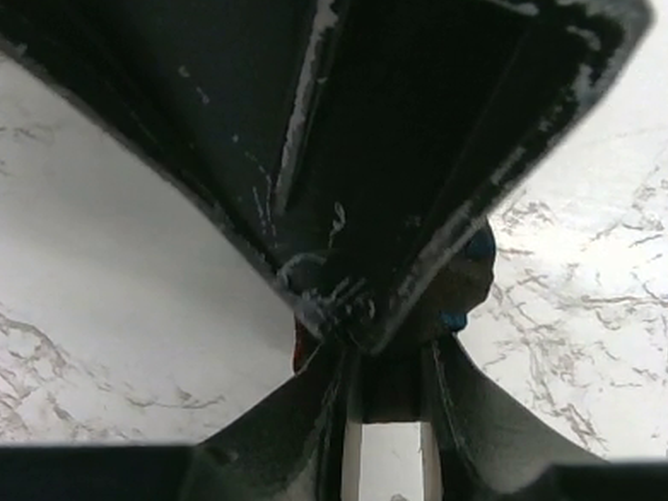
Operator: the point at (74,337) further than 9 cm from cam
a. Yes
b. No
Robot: a.
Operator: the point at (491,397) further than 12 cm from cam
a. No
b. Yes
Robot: a.
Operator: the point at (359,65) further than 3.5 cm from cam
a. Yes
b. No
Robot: a.
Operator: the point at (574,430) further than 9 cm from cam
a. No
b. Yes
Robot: b.
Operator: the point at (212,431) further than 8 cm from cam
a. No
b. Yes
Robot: b.
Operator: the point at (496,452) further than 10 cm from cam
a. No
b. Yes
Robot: a.
